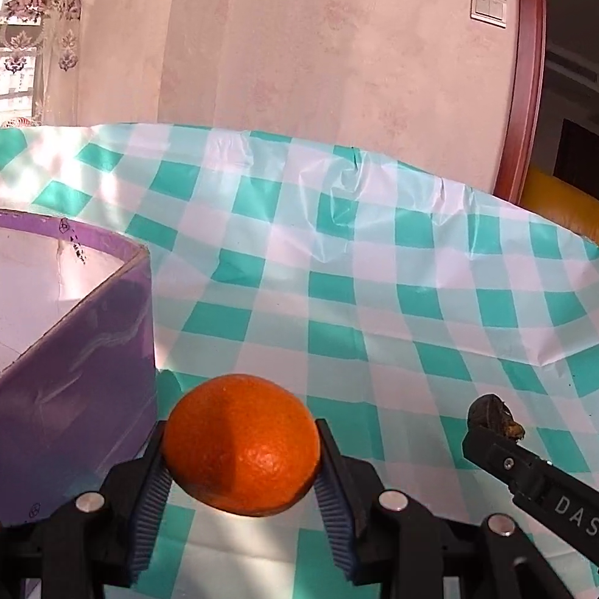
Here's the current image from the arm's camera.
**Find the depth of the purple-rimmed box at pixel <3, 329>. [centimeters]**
approx. 26.7 centimeters

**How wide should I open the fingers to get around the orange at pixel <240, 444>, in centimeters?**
approx. 4.3 centimeters

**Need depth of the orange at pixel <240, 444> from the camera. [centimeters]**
approx. 9.1 centimeters

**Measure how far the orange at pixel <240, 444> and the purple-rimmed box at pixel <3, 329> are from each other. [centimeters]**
approx. 26.9 centimeters

